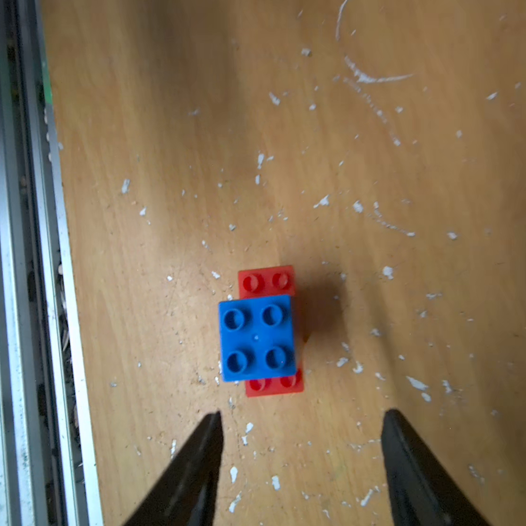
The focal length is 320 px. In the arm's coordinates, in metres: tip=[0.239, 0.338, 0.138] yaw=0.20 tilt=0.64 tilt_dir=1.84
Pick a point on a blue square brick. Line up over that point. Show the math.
Blue square brick: pixel (257, 338)
Spot straight below the gripper: (303, 360)
Error right in the image ≈ -0.017 m
Error up in the image ≈ 0.022 m
Image right, in the arm's axes = (cos(yaw), sin(yaw)) = (cos(0.20), sin(0.20)) = (0.980, 0.199)
Image up, in the arm's axes = (-sin(yaw), cos(yaw)) = (-0.199, 0.980)
Move = error right × image right + error up × image up = -0.017 × (0.980, 0.199) + 0.022 × (-0.199, 0.980) = (-0.021, 0.018) m
New position = tip + move = (0.239, 0.338) + (-0.021, 0.018) = (0.218, 0.356) m
Length of the move = √((-0.021)² + 0.018²) = 0.028 m
Lined up before moving (within 0.02 m)? 0.028 ≥ 0.02, so no
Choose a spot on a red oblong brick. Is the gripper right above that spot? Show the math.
Red oblong brick: pixel (266, 282)
Spot straight below the gripper: (303, 360)
Error right in the image ≈ -0.019 m
Error up in the image ≈ 0.046 m
Image right, in the arm's axes = (cos(yaw), sin(yaw)) = (cos(0.20), sin(0.20)) = (0.980, 0.199)
Image up, in the arm's axes = (-sin(yaw), cos(yaw)) = (-0.199, 0.980)
Move = error right × image right + error up × image up = -0.019 × (0.980, 0.199) + 0.046 × (-0.199, 0.980) = (-0.028, 0.041) m
New position = tip + move = (0.239, 0.338) + (-0.028, 0.041) = (0.211, 0.379) m
Length of the move = √((-0.028)² + 0.041²) = 0.050 m
Lined up (within 0.02 m)? 0.050 ≥ 0.02, so no
